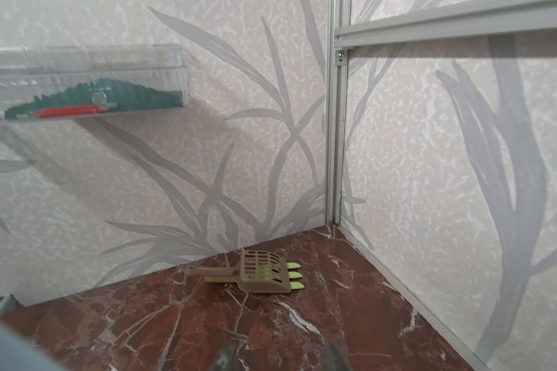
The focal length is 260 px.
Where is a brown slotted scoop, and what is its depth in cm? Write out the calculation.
Pixel: (259, 273)
Edge pixels: (185, 271), (287, 271)
Span in the image = 287 - 185 = 102 px
Actual span ~ 19.3 cm
Depth = focal length * actual span / span in the image = 260 * 19.3 / 102 = 49.2 cm
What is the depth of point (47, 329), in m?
0.452
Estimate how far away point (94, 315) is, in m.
0.471
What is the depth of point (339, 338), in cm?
39.9
